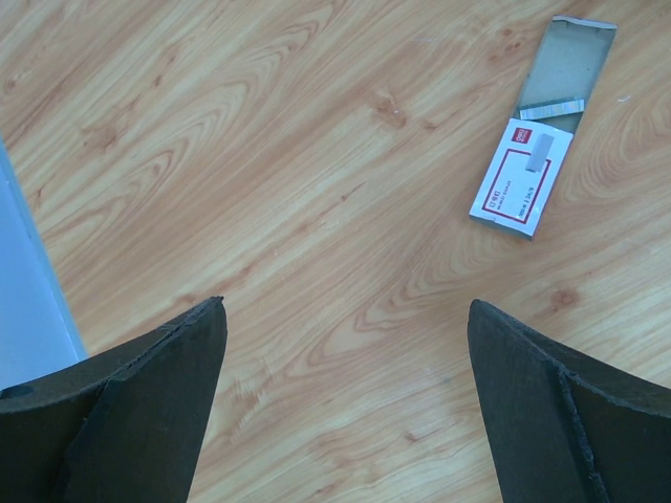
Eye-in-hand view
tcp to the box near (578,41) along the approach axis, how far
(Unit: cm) Still 19.9cm.
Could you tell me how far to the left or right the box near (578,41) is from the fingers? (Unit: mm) Roughly 142mm to the right for the box near (578,41).
